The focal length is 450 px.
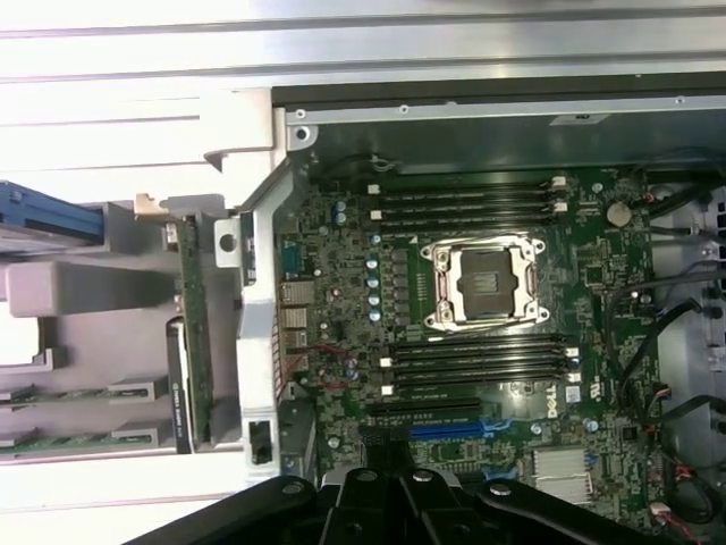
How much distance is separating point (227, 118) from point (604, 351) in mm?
333

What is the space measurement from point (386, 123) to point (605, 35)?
294mm

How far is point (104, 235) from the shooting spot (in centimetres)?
33.5

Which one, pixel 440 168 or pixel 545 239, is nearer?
pixel 440 168

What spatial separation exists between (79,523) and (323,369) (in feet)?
0.808

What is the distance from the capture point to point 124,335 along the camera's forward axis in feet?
1.200

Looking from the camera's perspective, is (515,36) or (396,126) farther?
(515,36)

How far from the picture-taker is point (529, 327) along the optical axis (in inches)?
14.30

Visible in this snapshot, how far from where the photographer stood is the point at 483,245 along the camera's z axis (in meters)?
0.363

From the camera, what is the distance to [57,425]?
363 mm

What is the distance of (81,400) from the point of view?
35.9 cm

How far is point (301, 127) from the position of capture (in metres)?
0.216

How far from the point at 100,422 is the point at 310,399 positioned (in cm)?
17.5

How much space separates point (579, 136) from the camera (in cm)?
28.7

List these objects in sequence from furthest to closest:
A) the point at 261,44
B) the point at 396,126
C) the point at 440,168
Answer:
the point at 261,44 > the point at 440,168 > the point at 396,126

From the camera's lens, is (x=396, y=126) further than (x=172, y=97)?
No

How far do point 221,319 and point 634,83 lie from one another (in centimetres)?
32.1

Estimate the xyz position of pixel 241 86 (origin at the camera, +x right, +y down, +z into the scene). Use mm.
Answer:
(-105, -165, 384)

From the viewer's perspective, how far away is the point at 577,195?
14.50 inches

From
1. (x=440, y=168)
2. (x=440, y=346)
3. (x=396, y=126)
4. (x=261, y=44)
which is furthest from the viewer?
(x=261, y=44)

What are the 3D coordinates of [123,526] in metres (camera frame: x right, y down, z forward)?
(-0.201, 0.209, 0.371)

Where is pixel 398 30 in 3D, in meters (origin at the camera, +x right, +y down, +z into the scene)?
(0.032, -0.216, 0.386)

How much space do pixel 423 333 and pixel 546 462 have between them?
14.3 cm
